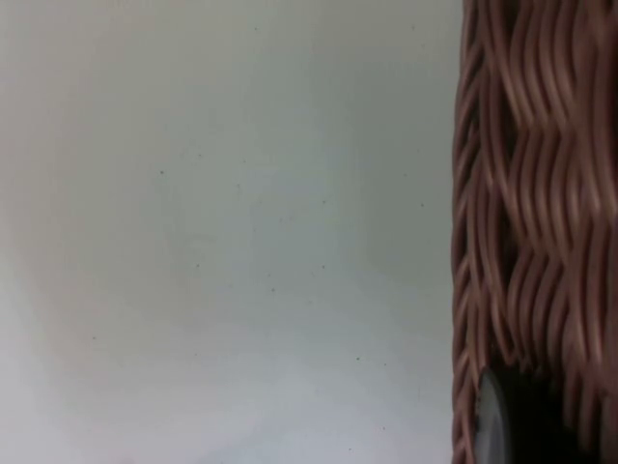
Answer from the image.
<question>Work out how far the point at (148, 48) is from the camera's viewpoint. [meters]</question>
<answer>0.233 m</answer>
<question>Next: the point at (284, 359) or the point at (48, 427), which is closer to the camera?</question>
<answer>the point at (48, 427)</answer>
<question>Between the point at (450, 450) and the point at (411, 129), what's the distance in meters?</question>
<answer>0.172 m</answer>
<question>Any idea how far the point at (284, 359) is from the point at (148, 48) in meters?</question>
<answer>0.144 m</answer>
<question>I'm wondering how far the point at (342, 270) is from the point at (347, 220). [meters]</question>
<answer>0.023 m</answer>
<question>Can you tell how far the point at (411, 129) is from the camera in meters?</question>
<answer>0.288 m</answer>
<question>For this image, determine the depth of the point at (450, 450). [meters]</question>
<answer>0.320 m</answer>
